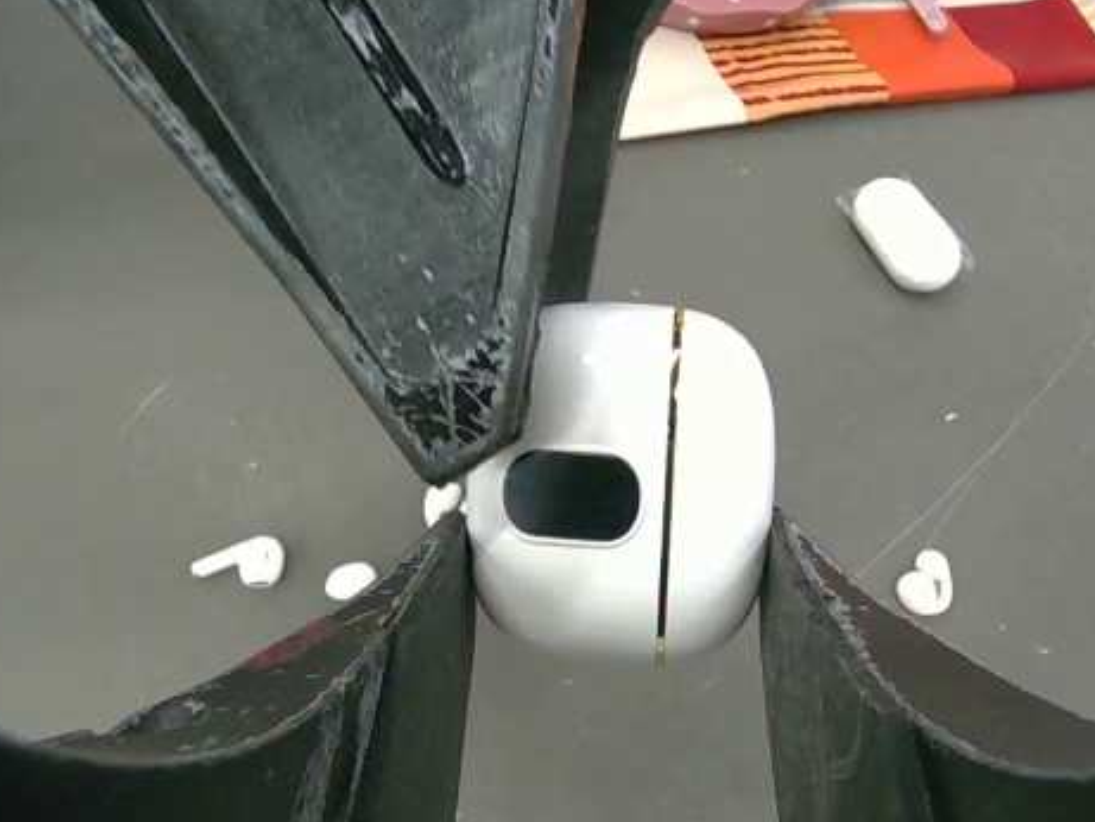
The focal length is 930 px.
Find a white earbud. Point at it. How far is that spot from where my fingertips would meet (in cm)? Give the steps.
Where the fingertips would meet: at (624, 540), depth ≈ 14.9 cm
White earbud: at (255, 559), depth ≈ 33.4 cm
Forward = object depth - fingertip depth = 33.4 - 14.9 = 18.5 cm
Right of the fingertips ≈ -13.8 cm
Down from the fingertips ≈ 3.2 cm
Straight-line distance = √(forward² + right² + down²) = √(18.5² + (-13.8)² + 3.2²) = 23.3 cm
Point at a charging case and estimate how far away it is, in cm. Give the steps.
Location: (618, 526)
Edge pixels: (608, 656), (633, 305)
Apparent span = √((633 - 608)² + (656 - 305)²) = 352 px
Physical span ≈ 5.0 cm
Distance = focal length × physical span / apparent span = 930 × 5.0 / 352 = 13.2 cm
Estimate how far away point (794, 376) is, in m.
0.435
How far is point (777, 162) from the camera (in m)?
0.504
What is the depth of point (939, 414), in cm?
44.0
